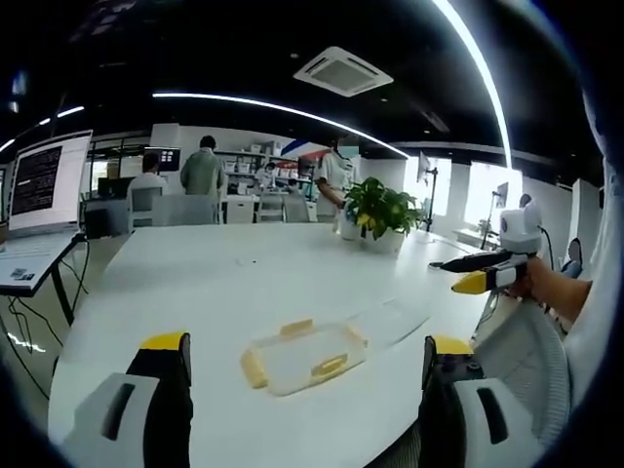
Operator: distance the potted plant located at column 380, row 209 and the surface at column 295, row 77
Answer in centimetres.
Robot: 278.5 cm
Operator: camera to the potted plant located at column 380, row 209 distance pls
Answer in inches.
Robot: 33.2 in
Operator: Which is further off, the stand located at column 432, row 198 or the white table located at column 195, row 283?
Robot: the stand
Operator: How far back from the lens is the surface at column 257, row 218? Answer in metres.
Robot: 3.236 m
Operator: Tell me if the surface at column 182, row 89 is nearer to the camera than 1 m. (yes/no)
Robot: no
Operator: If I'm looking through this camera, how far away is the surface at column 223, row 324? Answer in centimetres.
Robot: 33.4 cm
